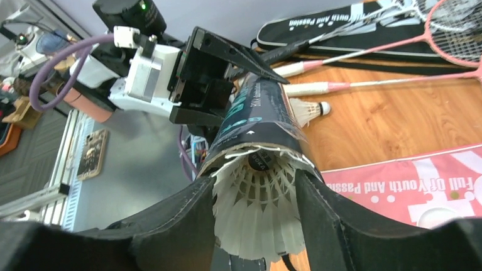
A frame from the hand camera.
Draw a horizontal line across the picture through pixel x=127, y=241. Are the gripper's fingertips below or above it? above
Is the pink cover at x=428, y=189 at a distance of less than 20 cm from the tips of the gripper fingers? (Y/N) N
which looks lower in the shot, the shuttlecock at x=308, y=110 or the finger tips the finger tips
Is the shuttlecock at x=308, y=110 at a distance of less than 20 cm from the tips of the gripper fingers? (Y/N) N
